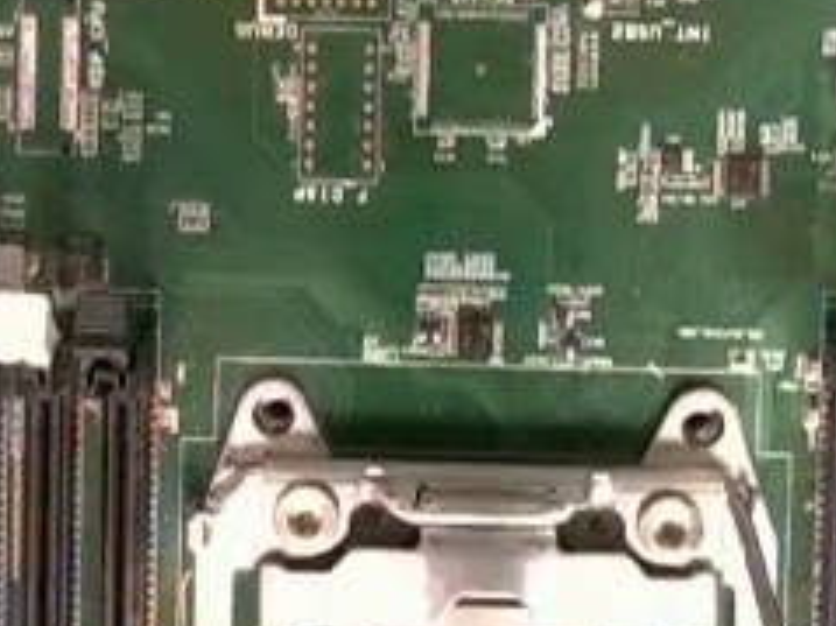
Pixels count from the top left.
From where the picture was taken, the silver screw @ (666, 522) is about 17.5 cm away.
